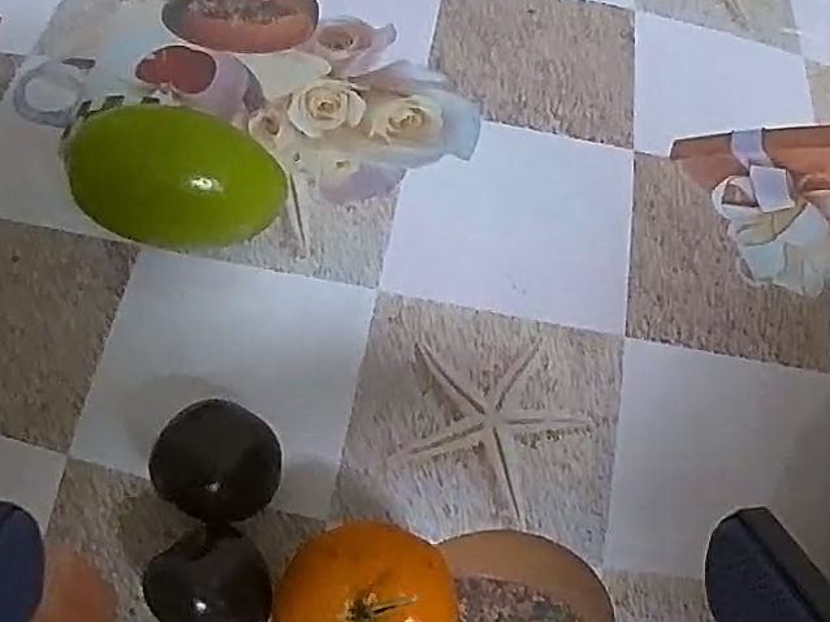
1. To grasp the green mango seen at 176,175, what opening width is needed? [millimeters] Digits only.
37
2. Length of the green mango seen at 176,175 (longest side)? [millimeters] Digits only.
60
